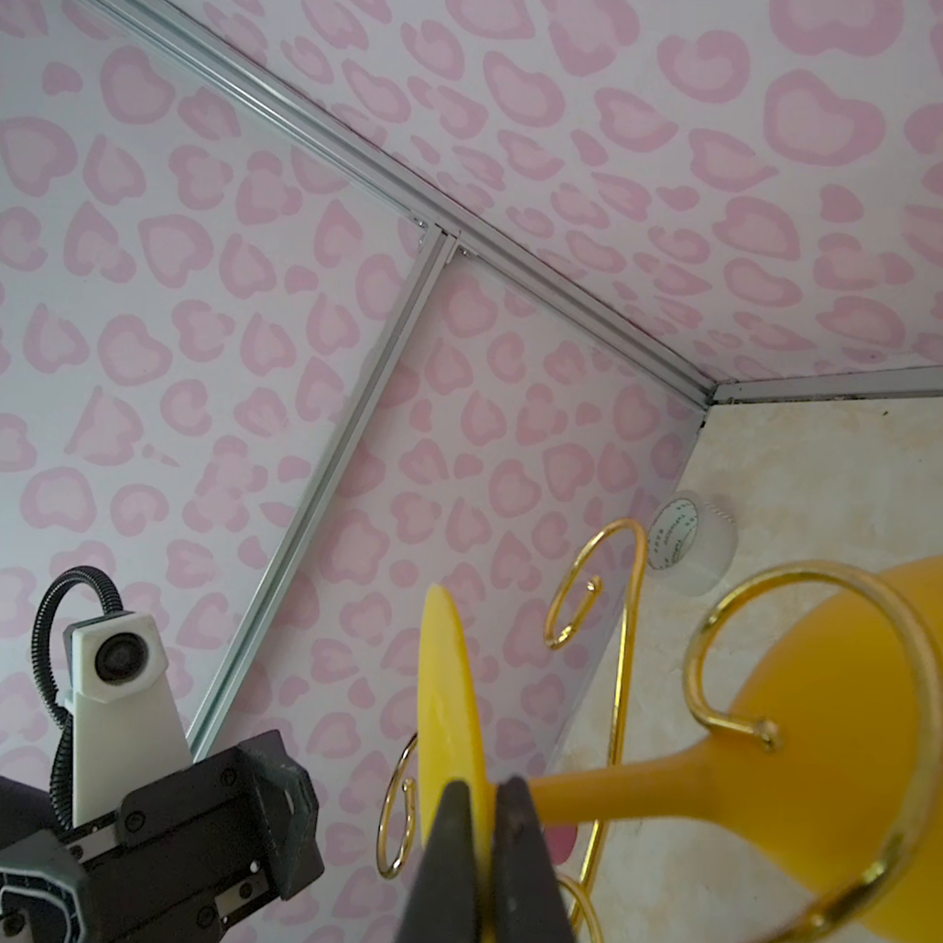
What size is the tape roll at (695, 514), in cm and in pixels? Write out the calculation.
Actual size ≈ 9.3 cm
Edges: (669, 587), (711, 502)
Apparent size = sqrt((711 - 669)^2 + (587 - 502)^2) = 95 px
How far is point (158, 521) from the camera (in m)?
0.69
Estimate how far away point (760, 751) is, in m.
0.12
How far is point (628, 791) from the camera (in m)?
0.12
